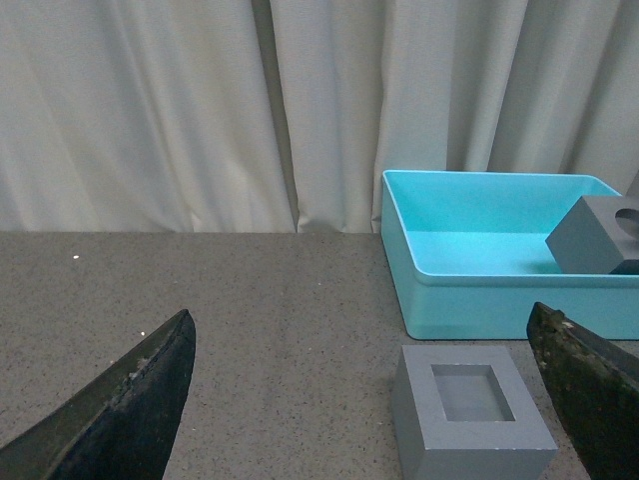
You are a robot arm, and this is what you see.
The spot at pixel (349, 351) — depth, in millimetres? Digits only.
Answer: 429
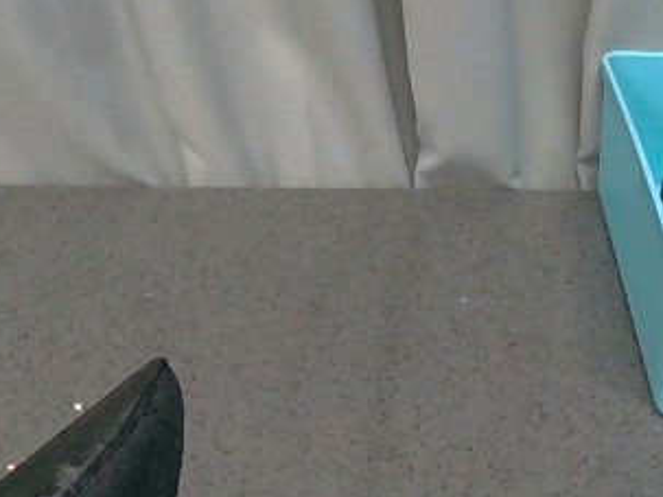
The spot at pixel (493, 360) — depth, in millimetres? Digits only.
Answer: 478
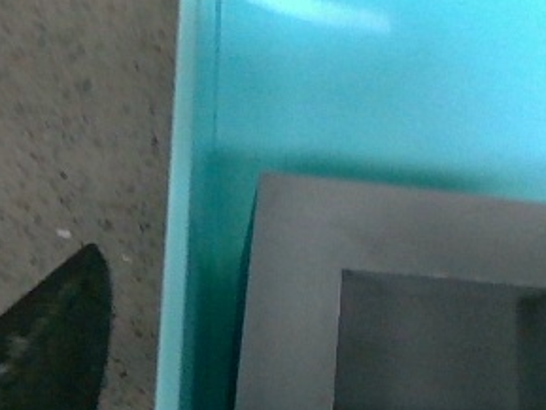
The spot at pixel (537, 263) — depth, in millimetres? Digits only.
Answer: 168
